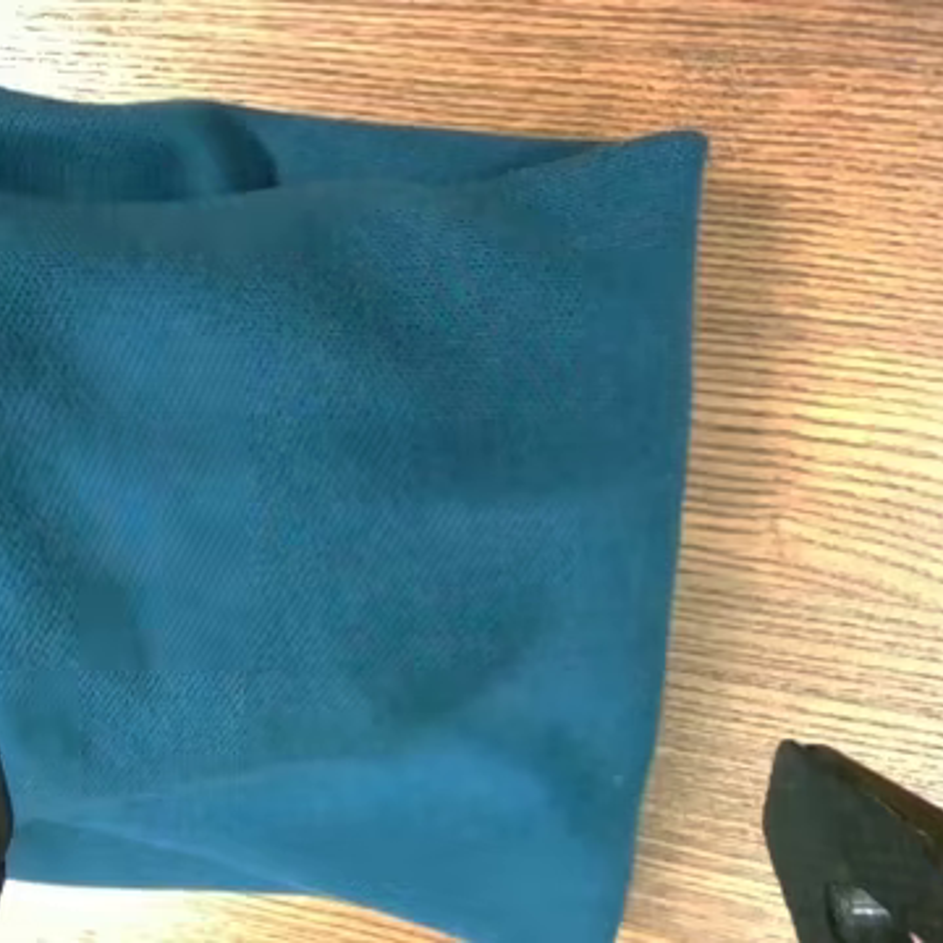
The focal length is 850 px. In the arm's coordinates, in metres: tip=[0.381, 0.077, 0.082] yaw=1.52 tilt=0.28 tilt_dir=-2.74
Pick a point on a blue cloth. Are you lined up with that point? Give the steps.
Blue cloth: pixel (132, 420)
Spot straight below the gripper: (451, 598)
Error right in the picture ≈ -0.058 m
Error up in the picture ≈ 0.032 m
Picture right, in the arm's axes = (cos(yaw), sin(yaw)) = (cos(1.52), sin(1.52)) = (0.051, 0.999)
Picture up, in the arm's axes = (-sin(yaw), cos(yaw)) = (-0.999, 0.051)
Move = error right × picture right + error up × picture up = -0.058 × (0.051, 0.999) + 0.032 × (-0.999, 0.051) = (-0.035, -0.056) m
Target = tip + move = (0.381, 0.077) + (-0.035, -0.056) = (0.346, 0.021) m
Distance to move = √((-0.035)² + (-0.056)²) = 0.066 m
Lined up (within 0.02 m)? 0.066 ≥ 0.02, so no
